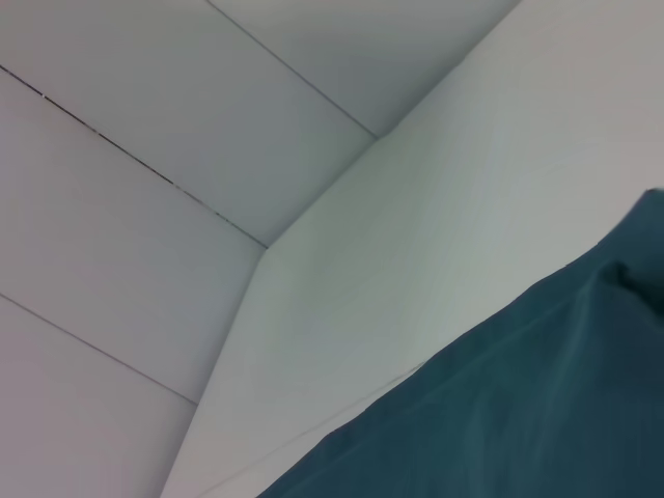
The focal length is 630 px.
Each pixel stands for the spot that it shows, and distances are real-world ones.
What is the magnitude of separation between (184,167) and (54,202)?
23.0 cm

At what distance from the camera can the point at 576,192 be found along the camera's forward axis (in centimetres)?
48.6

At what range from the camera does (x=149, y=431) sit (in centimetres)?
101.1

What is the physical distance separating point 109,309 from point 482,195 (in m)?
0.712

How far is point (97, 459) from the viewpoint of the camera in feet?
3.098

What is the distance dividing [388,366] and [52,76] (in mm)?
840

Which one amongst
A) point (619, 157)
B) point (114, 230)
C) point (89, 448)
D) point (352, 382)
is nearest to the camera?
point (619, 157)

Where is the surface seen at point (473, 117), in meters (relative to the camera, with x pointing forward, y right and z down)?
(0.764, 0.163, -0.161)

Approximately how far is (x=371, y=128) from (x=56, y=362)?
2.056 ft

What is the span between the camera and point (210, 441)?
2.893 ft

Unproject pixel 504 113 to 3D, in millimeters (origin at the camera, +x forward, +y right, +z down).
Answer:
(694, 182, -150)

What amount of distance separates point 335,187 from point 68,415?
56.8 cm

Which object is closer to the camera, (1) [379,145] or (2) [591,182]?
(2) [591,182]

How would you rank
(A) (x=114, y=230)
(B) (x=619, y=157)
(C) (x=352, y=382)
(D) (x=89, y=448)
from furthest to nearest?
(A) (x=114, y=230), (D) (x=89, y=448), (C) (x=352, y=382), (B) (x=619, y=157)

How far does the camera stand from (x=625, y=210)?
16.72 inches

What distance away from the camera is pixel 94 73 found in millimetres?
1066

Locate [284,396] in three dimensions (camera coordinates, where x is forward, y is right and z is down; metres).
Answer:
(0.746, -0.064, 0.174)

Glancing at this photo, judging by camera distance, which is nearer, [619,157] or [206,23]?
[619,157]

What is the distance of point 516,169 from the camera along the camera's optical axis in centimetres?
59.2

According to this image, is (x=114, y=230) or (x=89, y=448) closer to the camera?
(x=89, y=448)

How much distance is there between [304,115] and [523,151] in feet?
1.748

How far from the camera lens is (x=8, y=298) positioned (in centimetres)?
99.0

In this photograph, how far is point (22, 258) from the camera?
102.3 cm
